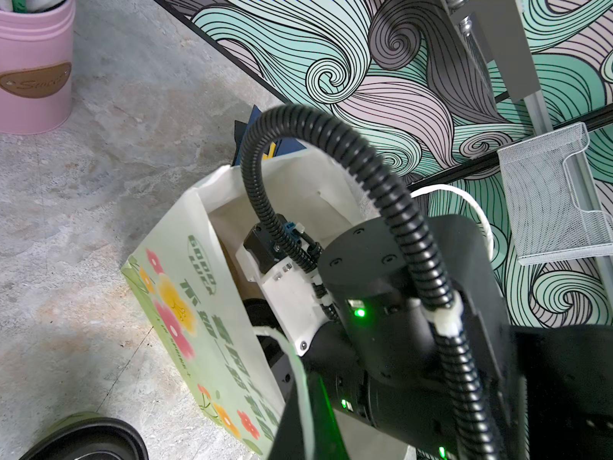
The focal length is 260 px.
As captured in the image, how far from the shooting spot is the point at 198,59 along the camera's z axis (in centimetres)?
46.0

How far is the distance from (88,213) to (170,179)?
4.23 inches

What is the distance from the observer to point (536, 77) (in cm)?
38.6

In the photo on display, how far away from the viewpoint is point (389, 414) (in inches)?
5.45

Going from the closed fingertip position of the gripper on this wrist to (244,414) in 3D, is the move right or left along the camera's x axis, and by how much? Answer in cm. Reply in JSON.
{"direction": "left", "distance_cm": 5.0}

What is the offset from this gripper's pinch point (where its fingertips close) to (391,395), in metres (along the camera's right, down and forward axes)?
(0.048, 0.031, 0.046)

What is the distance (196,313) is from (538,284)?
2.459 ft

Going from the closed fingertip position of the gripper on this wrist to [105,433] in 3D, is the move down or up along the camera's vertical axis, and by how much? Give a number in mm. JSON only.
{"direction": "down", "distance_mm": 88}

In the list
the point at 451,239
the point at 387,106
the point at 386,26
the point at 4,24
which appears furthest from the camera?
the point at 387,106

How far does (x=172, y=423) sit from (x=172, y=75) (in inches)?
18.47

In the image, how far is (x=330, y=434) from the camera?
0.06 metres

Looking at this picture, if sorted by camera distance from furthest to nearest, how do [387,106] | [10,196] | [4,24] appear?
1. [387,106]
2. [10,196]
3. [4,24]

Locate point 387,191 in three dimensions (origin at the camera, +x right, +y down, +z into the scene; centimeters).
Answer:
(2.4, -1.1, 7.8)

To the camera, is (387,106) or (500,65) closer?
(500,65)

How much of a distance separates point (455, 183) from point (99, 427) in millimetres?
926

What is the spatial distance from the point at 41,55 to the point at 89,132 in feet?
0.41

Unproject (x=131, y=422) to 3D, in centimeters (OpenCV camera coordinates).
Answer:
(-19.6, 20.2, 28.1)

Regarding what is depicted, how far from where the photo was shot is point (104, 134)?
1.092ft

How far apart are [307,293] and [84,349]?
26.3 cm

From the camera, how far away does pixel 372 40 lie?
513mm

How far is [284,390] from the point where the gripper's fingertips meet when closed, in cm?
9.8

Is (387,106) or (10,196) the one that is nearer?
(10,196)

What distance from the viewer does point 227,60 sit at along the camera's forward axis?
0.50 meters

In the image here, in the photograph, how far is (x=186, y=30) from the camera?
0.46 meters

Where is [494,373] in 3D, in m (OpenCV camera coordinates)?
(0.076, 0.054, 0.103)

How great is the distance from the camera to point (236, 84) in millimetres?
506

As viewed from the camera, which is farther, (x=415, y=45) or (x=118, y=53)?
(x=415, y=45)
